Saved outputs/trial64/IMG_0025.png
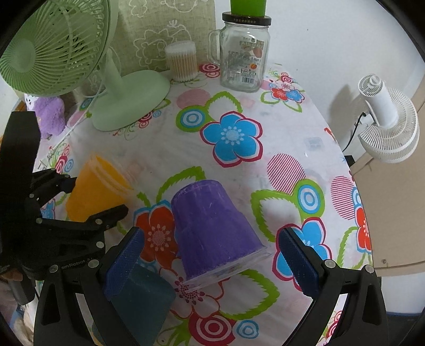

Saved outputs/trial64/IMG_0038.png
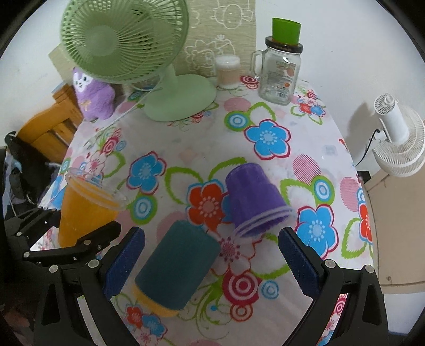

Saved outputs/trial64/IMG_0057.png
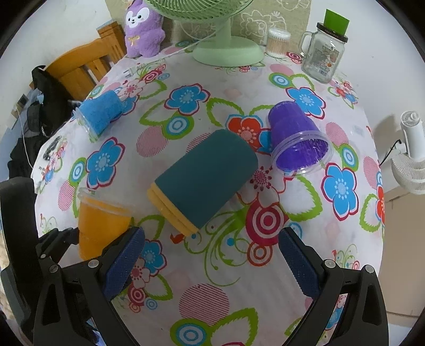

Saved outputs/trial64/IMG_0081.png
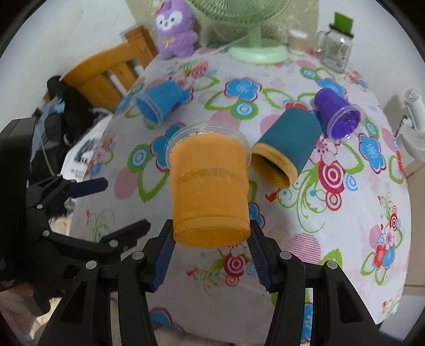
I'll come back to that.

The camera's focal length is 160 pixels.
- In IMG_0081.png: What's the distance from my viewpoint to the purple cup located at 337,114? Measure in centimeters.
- 16.5 centimetres
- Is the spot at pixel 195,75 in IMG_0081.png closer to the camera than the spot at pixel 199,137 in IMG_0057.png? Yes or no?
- no
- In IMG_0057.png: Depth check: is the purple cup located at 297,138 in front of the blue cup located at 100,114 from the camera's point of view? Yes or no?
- yes
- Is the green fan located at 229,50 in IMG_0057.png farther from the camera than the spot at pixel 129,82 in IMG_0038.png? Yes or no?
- yes
